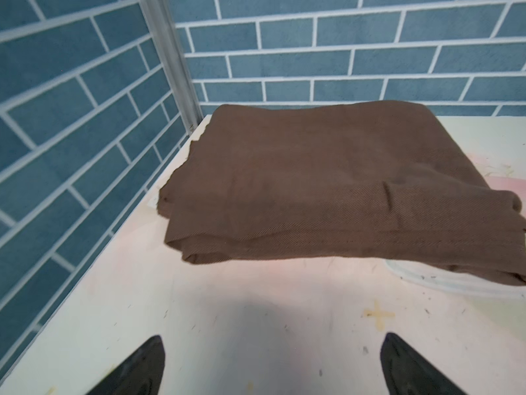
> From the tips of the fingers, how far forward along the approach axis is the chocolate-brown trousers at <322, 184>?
~158 mm
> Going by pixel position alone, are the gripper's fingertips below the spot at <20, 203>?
yes
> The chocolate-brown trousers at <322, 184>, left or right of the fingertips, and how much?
56 mm to the right
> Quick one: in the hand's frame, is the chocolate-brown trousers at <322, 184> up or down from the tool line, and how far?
9 mm up
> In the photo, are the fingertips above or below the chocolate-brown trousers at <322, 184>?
below
